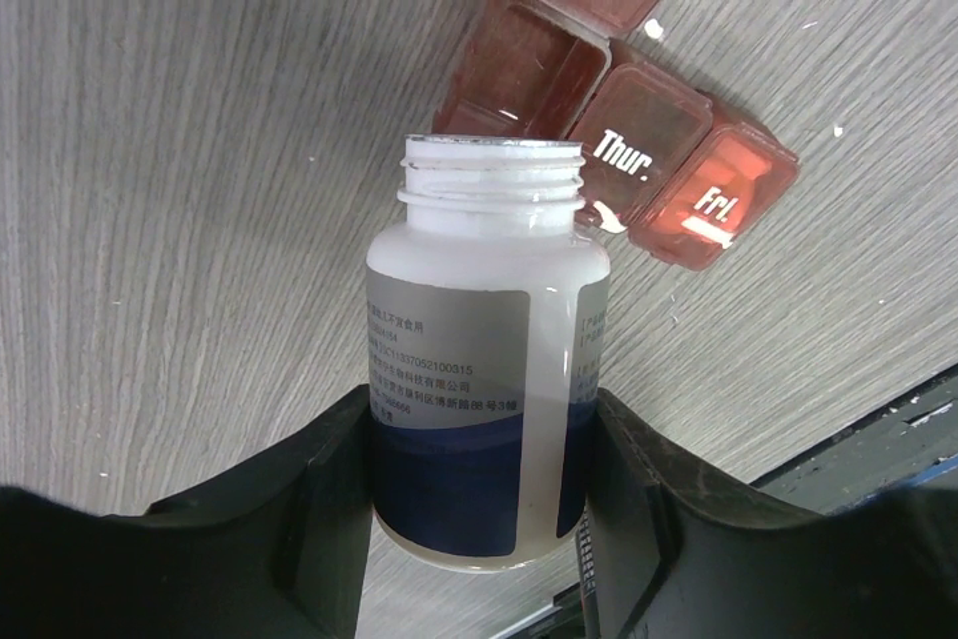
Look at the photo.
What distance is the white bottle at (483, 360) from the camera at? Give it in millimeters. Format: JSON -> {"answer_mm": 101}
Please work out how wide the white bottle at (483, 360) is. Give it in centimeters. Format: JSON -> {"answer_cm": 4.5}
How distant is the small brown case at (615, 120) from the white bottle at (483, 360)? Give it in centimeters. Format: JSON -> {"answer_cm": 6.7}
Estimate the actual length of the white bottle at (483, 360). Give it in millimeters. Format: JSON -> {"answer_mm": 83}
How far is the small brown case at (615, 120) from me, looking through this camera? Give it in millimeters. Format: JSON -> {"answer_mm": 130}
